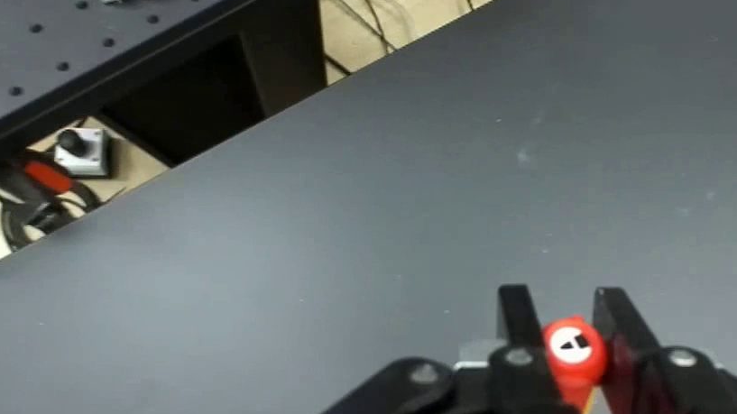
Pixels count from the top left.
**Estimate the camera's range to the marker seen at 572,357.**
14.5 cm

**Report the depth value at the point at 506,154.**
49.4 cm

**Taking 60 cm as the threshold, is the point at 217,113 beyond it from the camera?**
Yes

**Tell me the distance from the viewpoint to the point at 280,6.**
48.1 cm

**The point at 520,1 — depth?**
53.3 cm

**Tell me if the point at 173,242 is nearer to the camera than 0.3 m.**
No

